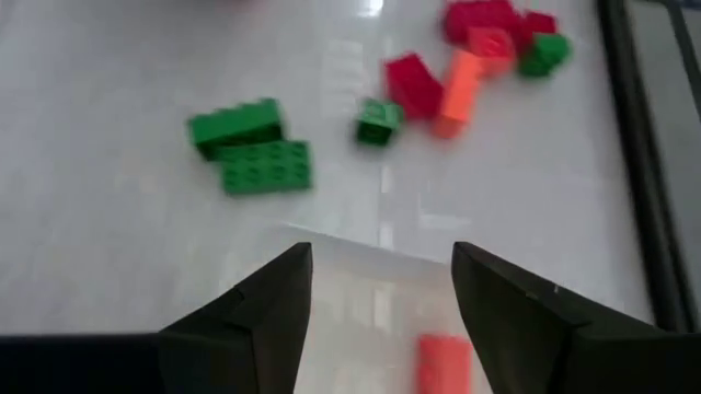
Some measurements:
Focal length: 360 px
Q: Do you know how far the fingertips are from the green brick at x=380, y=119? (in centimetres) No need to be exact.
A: 17 cm.
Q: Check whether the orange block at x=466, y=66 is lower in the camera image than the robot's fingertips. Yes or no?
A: No.
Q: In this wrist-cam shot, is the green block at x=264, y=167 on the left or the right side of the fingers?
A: Left.
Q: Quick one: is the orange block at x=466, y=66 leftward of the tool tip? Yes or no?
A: No.
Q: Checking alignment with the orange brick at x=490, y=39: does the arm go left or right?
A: Right.
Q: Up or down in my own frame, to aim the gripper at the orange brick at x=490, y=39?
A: Up.
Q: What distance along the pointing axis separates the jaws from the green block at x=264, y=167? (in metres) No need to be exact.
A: 0.15 m.
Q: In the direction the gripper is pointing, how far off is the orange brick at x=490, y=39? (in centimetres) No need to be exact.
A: 24 cm.
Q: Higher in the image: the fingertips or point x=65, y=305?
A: The fingertips.
